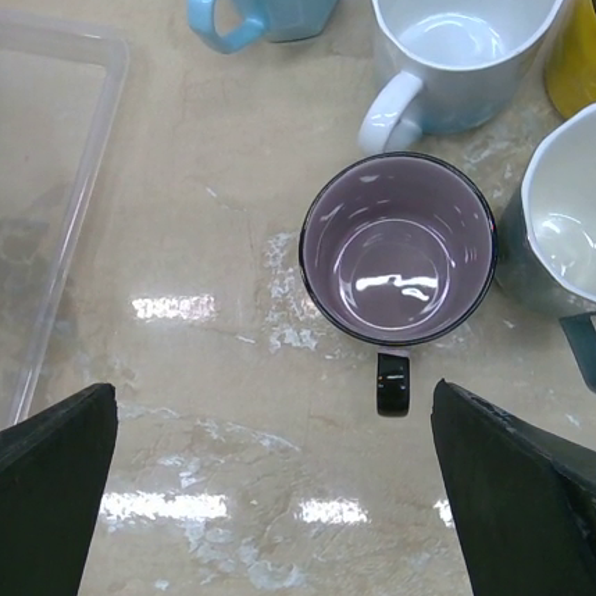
The arm nudges the dark handle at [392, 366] directly toward the light blue mug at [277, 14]. In which image direction does the dark handle move, left or right? Answer: Left
In a selfie-style mirrored version of this photo, is the dark handle on the right side? Answer: No
